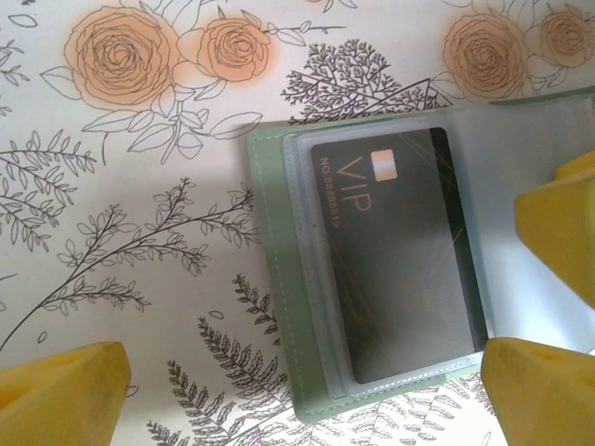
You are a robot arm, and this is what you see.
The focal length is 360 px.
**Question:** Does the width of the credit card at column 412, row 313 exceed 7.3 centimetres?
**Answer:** No.

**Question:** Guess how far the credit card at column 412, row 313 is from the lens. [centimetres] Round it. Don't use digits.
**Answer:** Thirteen centimetres.

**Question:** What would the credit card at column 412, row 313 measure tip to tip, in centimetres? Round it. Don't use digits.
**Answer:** Nine centimetres.

